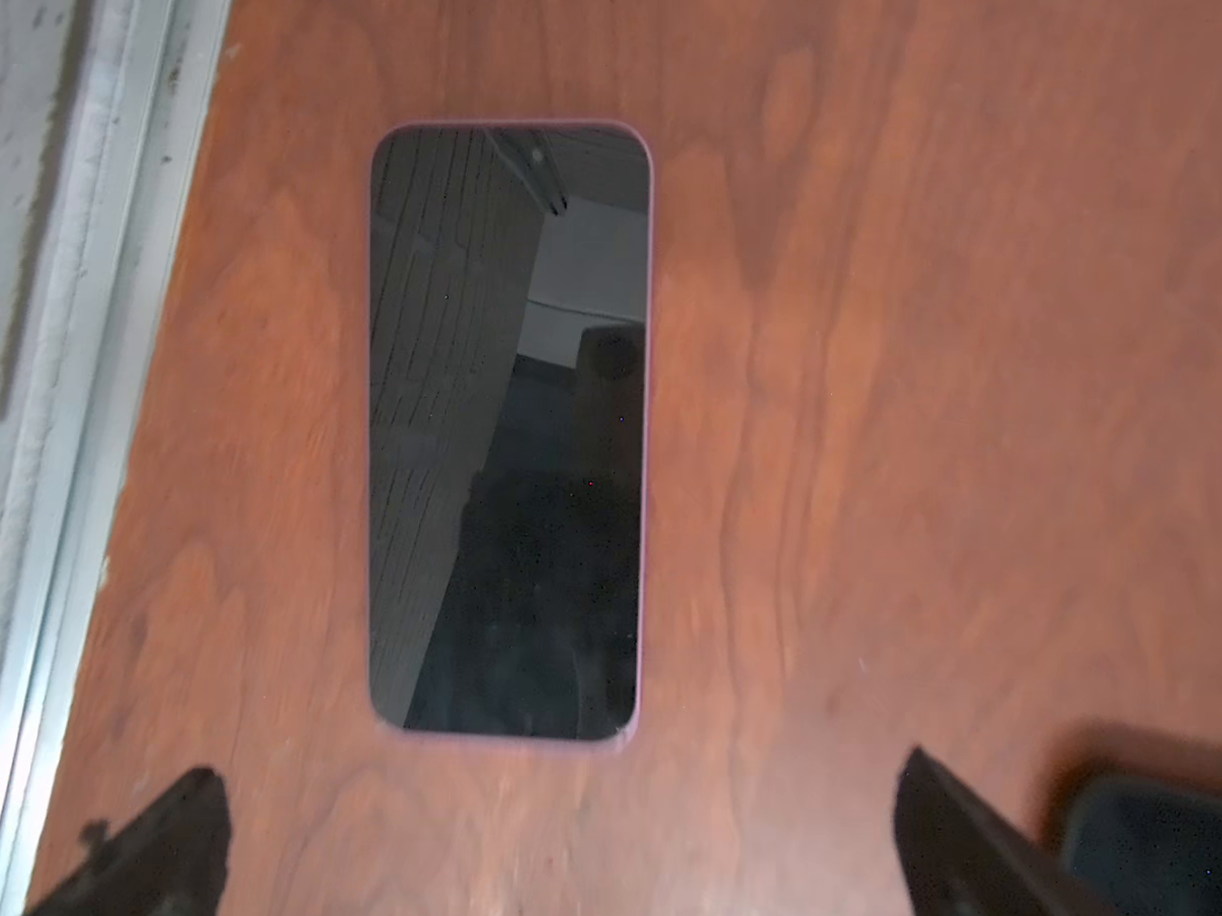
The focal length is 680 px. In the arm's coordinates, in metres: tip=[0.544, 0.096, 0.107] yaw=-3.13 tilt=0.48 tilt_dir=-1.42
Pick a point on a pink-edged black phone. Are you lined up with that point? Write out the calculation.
Pink-edged black phone: at (510, 433)
Spot straight below the gripper: (590, 602)
Error right in the picture ~ -0.021 m
Error up in the picture ~ 0.042 m
Picture right, in the arm's axes = (cos(yaw), sin(yaw)) = (cos(-3.13), sin(-3.13)) = (-1.000, -0.012)
Picture up, in the arm's axes = (-sin(yaw), cos(yaw)) = (0.012, -1.000)
Move = error right * picture right + error up * picture up = -0.021 * (-1.000, -0.012) + 0.042 * (0.012, -1.000) = (0.022, -0.042) m
Target = tip + move = (0.544, 0.096) + (0.022, -0.042) = (0.566, 0.054) m
Distance to move = sqrt(0.022**2 + (-0.042)**2) = 0.047 m
Lined up (within 0.02 m)? 0.047 >= 0.02, so no
